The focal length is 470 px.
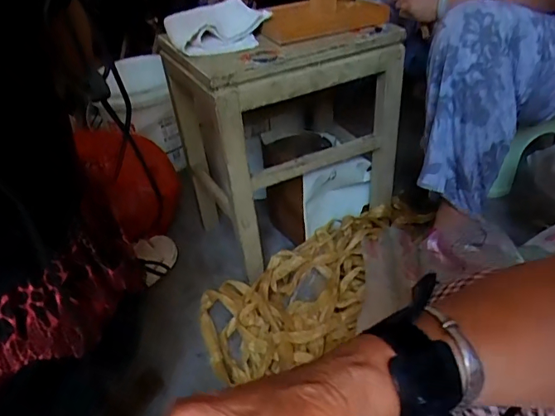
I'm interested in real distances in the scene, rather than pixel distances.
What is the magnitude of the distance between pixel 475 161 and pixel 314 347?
420 mm

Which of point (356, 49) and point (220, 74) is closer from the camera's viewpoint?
point (220, 74)

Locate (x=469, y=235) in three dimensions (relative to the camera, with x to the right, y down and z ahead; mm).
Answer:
(326, 47, 805)

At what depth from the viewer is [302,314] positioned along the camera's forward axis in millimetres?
825

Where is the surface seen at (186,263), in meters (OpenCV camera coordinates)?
(-0.191, 0.118, 0.996)

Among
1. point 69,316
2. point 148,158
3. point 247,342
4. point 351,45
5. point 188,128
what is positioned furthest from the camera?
point 148,158

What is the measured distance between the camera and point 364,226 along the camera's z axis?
938 millimetres

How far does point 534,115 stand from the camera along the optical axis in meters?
0.937

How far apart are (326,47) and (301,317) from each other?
0.444 meters

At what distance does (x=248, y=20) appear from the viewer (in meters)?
0.772

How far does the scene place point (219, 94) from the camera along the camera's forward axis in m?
0.673

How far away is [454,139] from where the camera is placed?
781mm

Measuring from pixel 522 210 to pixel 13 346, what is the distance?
948mm

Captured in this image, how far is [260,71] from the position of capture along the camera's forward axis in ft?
2.240

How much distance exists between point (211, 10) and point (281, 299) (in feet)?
1.744

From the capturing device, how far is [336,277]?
90.9cm

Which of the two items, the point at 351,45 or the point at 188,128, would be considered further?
the point at 188,128

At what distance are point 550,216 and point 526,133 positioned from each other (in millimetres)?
195

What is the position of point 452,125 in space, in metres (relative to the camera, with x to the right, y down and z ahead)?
(0.285, -0.134, 0.770)

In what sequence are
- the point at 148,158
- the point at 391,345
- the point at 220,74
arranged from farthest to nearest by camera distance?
the point at 148,158 → the point at 220,74 → the point at 391,345

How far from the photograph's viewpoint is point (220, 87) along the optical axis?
67.5cm

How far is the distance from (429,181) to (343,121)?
1.119ft
